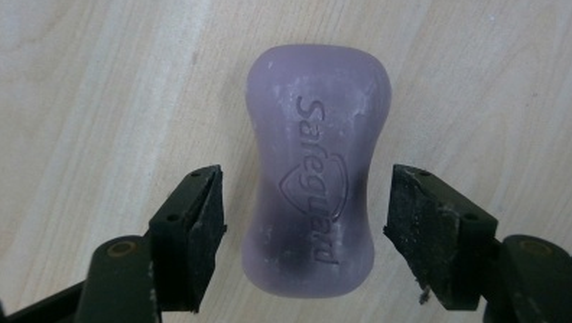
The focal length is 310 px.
What's the range from the camera to the point at <358, 117>, in millimeters? A rough figure will do. Write numbers in words.
Answer: one hundred millimetres
How far is the purple soap bar from me, looking through this camera, in millimeters? A rough figure will do. Write numbers in words.
Answer: one hundred two millimetres
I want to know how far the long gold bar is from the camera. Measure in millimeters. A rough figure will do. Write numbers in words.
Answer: not in frame
